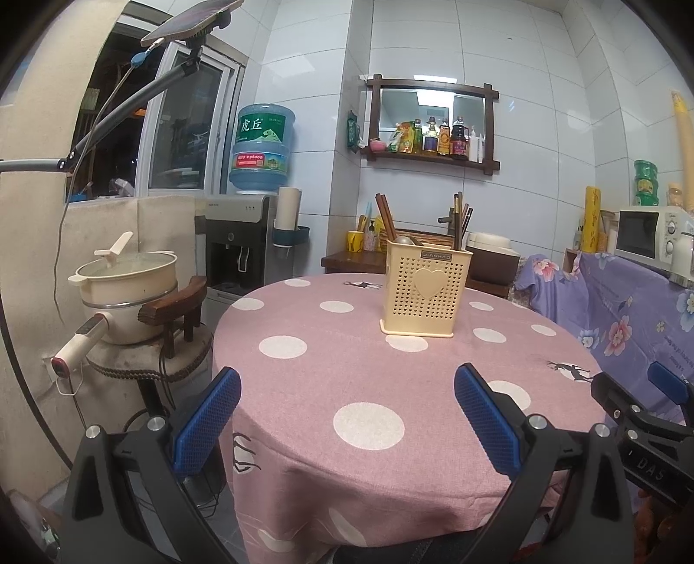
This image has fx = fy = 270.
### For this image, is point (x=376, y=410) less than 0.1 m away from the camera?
No

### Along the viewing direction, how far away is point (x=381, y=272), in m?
The camera is 1.064 m from point (x=381, y=272).

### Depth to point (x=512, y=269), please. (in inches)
It's 35.0 in away.

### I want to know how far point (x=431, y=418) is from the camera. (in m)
0.248 m.

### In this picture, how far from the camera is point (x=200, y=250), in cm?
I'd estimate 104.3 cm.

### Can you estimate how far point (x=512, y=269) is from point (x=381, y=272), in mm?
roughly 534 mm

